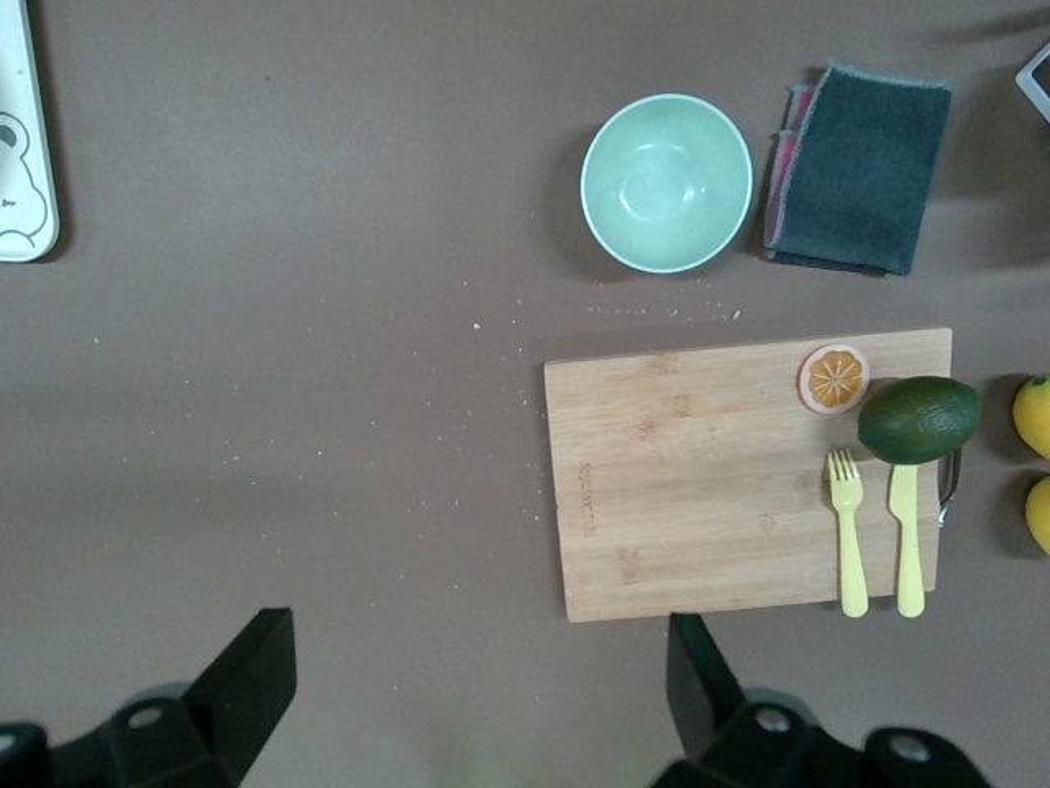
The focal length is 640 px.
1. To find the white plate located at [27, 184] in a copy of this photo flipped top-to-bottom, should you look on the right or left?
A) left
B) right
A
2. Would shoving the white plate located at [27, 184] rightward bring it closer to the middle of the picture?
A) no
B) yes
B
